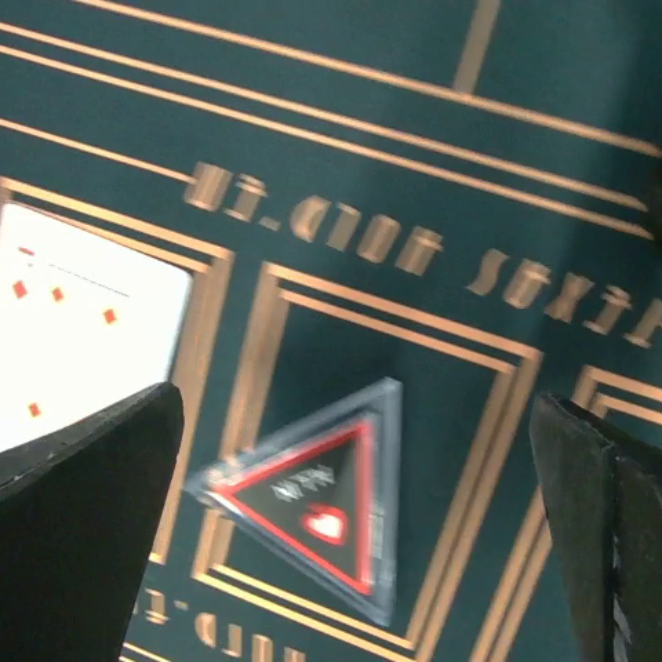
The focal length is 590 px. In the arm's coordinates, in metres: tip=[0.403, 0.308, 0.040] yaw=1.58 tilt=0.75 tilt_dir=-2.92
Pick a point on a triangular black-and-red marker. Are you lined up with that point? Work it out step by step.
Triangular black-and-red marker: pixel (316, 488)
Where the gripper would land if lowered vertically: (370, 381)
Offset right in the picture ≈ -0.015 m
Offset up in the picture ≈ -0.031 m
Picture right, in the arm's axes = (cos(yaw), sin(yaw)) = (cos(1.58), sin(1.58)) = (-0.009, 1.000)
Picture up, in the arm's axes = (-sin(yaw), cos(yaw)) = (-1.000, -0.009)
Move = offset right × picture right + offset up × picture up = -0.015 × (-0.009, 1.000) + (-0.031) × (-1.000, -0.009) = (0.031, -0.015) m
Goal = tip + move = (0.403, 0.308) + (0.031, -0.015) = (0.434, 0.293) m
Distance to move = √(0.031² + (-0.015)²) = 0.034 m
Lined up (within 0.02 m)? 0.034 ≥ 0.02, so no
